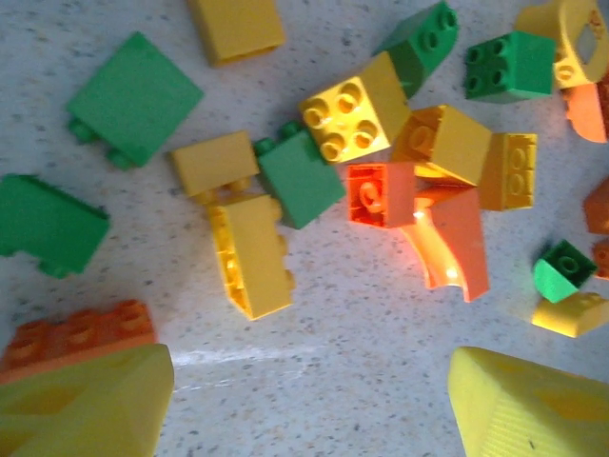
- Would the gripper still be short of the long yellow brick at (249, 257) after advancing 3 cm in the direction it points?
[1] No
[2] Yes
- 2
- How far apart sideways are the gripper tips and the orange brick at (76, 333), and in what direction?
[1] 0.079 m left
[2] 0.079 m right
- 1
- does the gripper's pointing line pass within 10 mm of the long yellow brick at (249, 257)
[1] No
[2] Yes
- 1
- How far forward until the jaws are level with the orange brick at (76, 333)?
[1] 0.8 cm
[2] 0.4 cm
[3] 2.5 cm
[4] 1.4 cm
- 3
